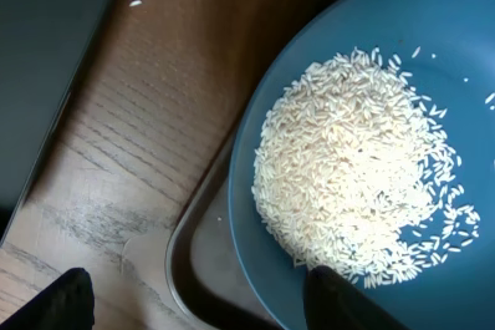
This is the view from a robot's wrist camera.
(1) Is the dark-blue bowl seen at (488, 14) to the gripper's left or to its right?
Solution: right
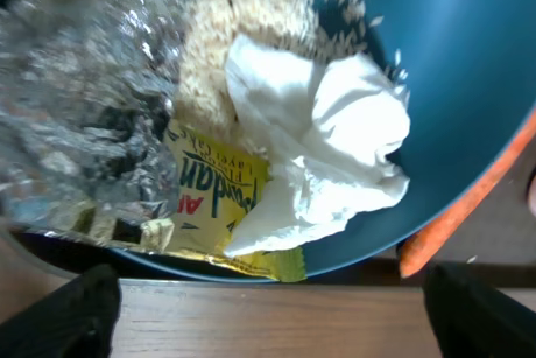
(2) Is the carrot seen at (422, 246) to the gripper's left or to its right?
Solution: right
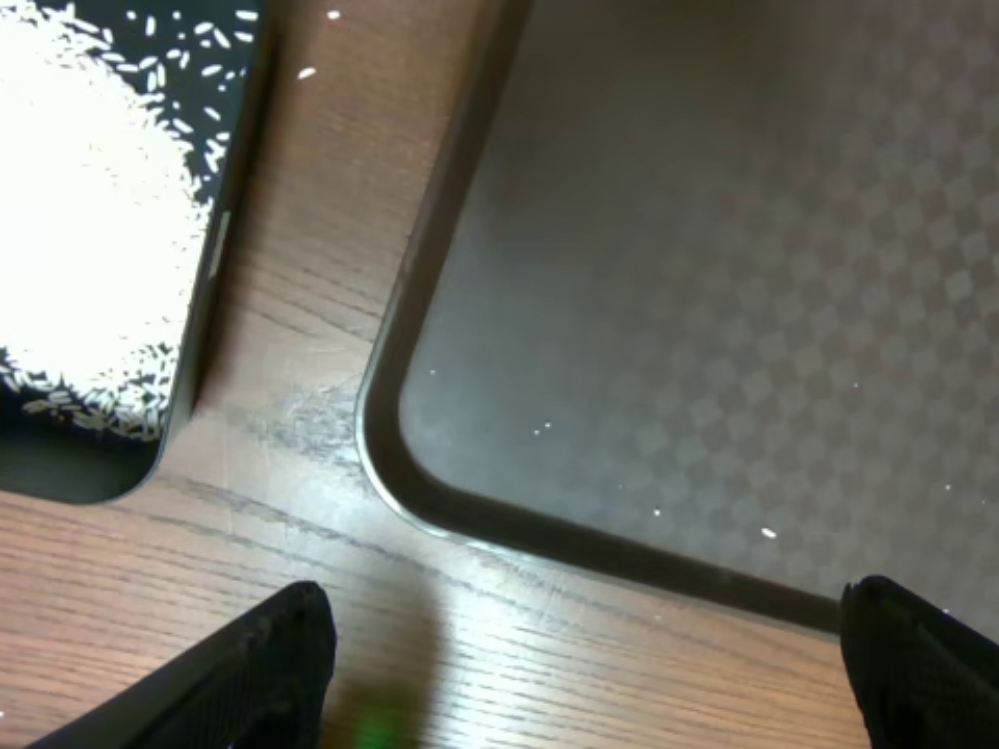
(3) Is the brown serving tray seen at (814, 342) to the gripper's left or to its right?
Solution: right
